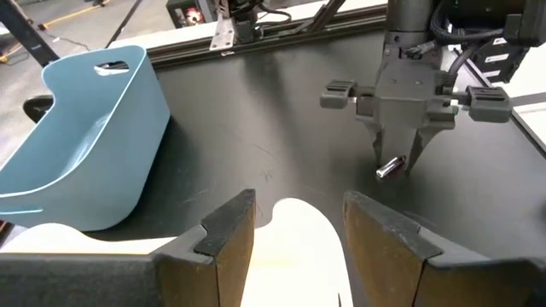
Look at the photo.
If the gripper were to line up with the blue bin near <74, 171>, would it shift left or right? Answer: left
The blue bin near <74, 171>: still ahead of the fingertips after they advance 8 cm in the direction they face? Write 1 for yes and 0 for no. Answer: 1
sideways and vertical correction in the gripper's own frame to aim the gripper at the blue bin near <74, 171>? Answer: left: 21.3 cm, down: 5.3 cm
